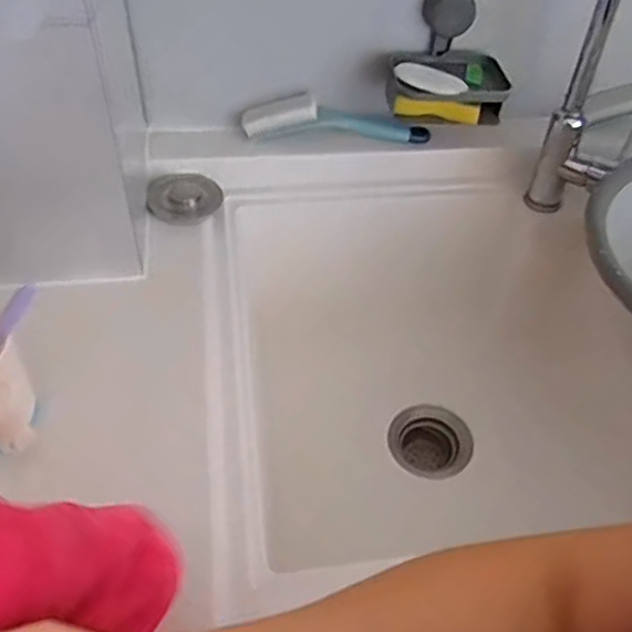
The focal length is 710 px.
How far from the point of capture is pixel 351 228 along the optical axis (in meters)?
0.98

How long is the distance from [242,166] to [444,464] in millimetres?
470

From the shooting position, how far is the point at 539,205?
87.9cm

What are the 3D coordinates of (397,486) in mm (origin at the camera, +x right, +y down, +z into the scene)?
(109, 225, 931)

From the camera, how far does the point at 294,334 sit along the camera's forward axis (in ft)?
3.38

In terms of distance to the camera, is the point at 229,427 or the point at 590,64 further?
the point at 590,64

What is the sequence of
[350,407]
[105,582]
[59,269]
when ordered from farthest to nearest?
[350,407] > [59,269] > [105,582]

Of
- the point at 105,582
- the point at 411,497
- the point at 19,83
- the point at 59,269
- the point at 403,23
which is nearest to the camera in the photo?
the point at 105,582

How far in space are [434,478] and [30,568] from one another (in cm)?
66.4

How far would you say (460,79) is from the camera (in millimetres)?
808

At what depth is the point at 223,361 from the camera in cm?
69.4

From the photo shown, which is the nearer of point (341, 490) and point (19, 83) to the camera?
point (19, 83)

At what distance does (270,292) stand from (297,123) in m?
0.25

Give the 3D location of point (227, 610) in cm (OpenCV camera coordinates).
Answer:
(-6.7, 22.6, 55.3)

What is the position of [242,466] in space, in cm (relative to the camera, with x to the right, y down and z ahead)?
(-6.2, 13.0, 62.2)

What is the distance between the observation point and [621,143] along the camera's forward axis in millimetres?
877

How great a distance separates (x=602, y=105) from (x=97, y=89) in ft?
1.97

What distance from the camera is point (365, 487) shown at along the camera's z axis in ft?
3.09

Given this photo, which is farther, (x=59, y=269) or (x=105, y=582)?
(x=59, y=269)

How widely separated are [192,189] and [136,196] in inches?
2.87

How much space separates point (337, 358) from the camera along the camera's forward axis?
41.41 inches

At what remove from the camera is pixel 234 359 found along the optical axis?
701 mm
